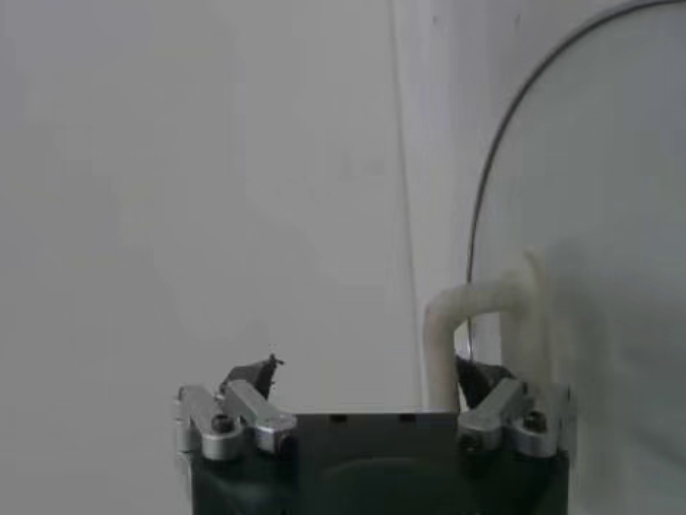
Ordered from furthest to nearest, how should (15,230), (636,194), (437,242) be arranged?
(15,230)
(437,242)
(636,194)

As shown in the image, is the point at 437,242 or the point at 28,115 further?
the point at 28,115

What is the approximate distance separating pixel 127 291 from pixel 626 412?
1.552 feet

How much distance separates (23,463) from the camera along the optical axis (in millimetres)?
494

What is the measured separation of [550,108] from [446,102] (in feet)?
0.519

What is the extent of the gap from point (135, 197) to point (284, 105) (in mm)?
193

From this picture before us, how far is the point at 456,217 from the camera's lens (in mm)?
375

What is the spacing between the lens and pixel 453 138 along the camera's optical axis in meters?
0.364

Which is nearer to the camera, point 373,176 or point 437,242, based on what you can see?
point 437,242

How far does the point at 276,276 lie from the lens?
1.720ft

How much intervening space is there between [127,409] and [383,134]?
413 millimetres

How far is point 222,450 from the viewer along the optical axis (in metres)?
0.147

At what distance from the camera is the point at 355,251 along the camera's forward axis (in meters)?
0.534

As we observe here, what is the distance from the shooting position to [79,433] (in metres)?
0.500

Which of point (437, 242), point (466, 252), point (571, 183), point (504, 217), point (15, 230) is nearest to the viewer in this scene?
point (571, 183)

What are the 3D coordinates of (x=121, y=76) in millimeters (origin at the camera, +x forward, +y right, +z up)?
(519, -245, 200)

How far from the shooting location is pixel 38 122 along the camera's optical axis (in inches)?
20.04

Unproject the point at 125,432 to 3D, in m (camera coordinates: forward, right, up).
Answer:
(0.504, -0.233, -0.188)

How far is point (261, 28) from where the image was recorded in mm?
536

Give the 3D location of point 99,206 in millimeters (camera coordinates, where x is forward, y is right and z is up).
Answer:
(511, -264, 55)

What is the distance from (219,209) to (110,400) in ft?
0.776

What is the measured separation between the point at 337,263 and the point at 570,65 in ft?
1.159

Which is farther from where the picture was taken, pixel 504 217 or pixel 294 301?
pixel 294 301
